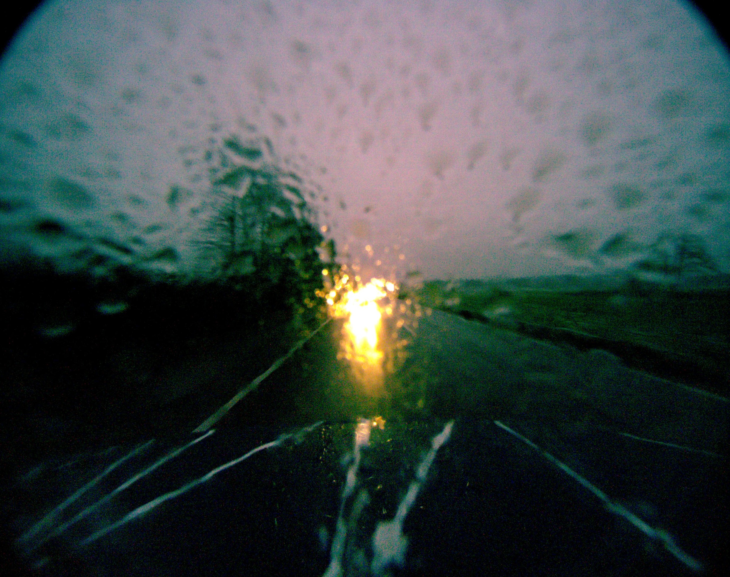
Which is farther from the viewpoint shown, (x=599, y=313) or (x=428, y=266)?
(x=599, y=313)

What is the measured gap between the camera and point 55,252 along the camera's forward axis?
230 inches

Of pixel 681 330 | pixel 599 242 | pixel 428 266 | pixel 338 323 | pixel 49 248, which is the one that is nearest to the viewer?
pixel 599 242

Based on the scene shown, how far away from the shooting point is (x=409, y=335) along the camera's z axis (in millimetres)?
8952

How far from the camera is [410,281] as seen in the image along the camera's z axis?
2483mm

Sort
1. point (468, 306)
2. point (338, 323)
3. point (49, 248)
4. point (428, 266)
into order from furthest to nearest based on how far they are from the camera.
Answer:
1. point (468, 306)
2. point (338, 323)
3. point (49, 248)
4. point (428, 266)

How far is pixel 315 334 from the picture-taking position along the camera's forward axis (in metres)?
9.61

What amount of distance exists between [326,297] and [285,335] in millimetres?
35258

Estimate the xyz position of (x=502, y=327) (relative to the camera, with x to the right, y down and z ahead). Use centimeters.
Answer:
(599, 158, 1133)

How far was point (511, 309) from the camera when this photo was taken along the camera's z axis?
28.6m

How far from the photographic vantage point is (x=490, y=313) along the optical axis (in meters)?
24.2

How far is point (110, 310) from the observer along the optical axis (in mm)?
7124

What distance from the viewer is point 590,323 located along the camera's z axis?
58.1 feet

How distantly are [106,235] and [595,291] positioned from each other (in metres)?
106

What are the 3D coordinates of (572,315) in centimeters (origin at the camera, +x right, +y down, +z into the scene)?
(1810, 214, 2246)

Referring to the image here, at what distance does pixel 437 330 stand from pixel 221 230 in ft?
68.2

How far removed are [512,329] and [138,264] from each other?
1358cm

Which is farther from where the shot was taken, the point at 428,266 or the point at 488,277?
the point at 428,266

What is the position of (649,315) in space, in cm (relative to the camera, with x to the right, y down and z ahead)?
(2468, 207, 2232)

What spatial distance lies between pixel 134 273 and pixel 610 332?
2159 centimetres

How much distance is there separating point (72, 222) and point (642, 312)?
38.6 meters

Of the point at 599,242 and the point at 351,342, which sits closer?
the point at 599,242

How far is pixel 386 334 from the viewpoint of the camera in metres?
9.20
